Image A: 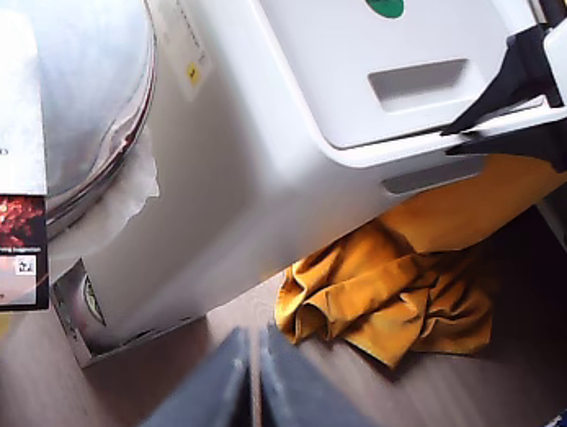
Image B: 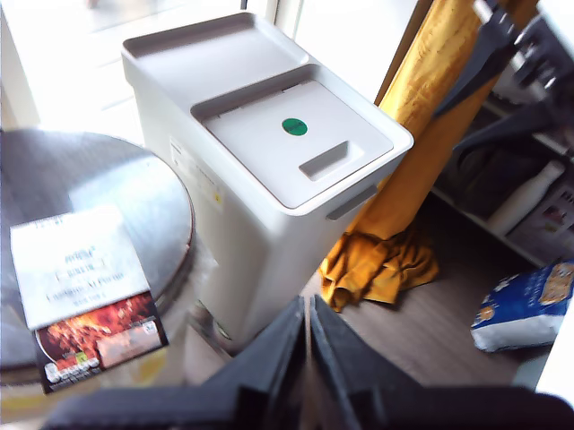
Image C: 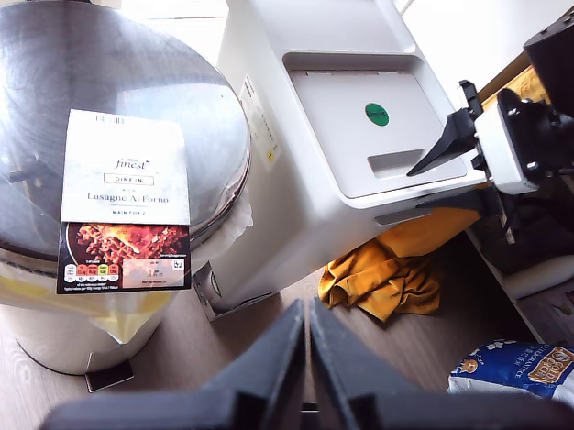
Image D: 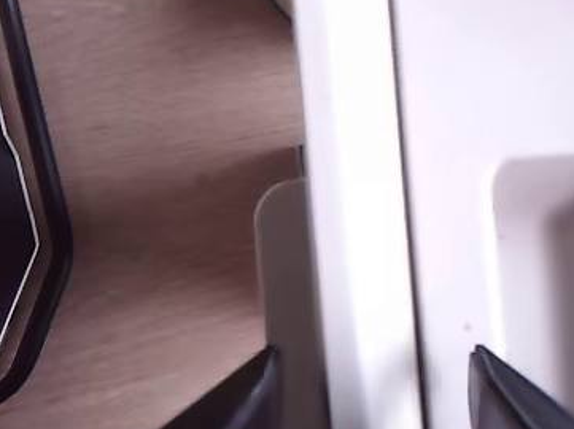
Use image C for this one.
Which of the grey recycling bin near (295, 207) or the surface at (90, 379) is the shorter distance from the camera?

The grey recycling bin near (295, 207) is the nearer one.

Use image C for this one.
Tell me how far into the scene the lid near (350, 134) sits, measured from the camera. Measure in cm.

That's 49.6 cm.

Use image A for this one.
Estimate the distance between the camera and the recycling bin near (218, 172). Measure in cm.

Around 52.8 cm.

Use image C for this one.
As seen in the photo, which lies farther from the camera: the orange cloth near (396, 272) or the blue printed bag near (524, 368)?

The orange cloth, it's more distant.

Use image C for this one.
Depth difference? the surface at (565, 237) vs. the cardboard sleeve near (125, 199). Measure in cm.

Close to 74.6 cm.

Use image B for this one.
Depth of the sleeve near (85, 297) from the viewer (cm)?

It's about 33.3 cm away.

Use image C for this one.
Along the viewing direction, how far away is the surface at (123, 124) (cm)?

Its depth is about 36.5 cm.

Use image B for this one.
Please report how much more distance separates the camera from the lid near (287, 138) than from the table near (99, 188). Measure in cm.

By about 10.5 cm.

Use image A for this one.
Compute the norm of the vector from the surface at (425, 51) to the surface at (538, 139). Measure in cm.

roughly 12.0 cm

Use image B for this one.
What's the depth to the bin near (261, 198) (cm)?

About 45.7 cm.

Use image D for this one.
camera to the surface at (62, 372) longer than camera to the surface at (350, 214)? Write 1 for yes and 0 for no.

1

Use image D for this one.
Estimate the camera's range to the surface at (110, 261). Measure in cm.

I'd estimate 80.6 cm.

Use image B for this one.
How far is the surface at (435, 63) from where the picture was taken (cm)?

I'd say 74.6 cm.

